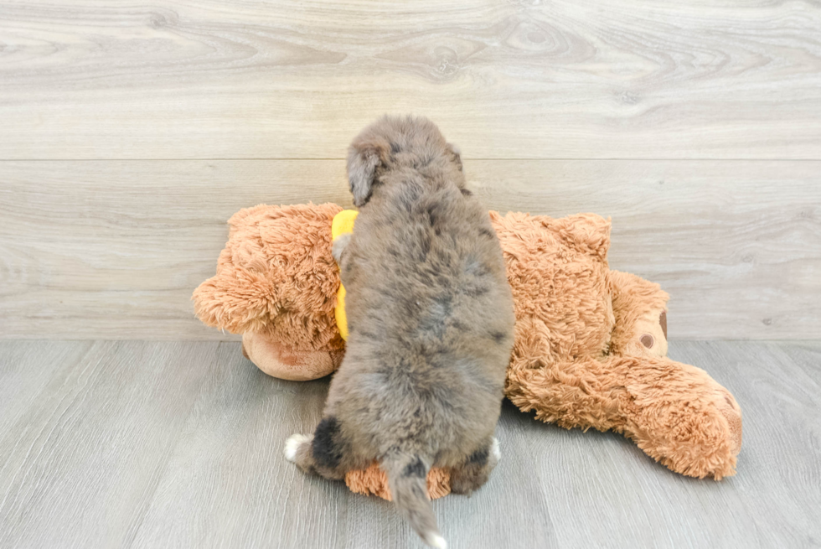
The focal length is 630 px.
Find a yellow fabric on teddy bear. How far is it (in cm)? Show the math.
Location: (336, 233)
Opposite edges: (343, 209), (343, 339)
Apparent size = 339 − 209 = 130 px
Real size ≈ 11.7 cm
Distance from the camera = focal length × real size ÷ apparent size = 630 × 11.7 ÷ 130 = 56.7 cm
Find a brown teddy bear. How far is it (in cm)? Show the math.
Location: (553, 342)
Opposite edges: (218, 266), (737, 405)
Apparent size = √((737 − 218)² + (405 − 266)²) = 537 px
Real size ≈ 49.2 cm
Distance from the camera = focal length × real size ÷ apparent size = 630 × 49.2 ÷ 537 = 57.7 cm
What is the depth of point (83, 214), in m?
0.66
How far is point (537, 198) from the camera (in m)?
0.66
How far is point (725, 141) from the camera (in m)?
0.65
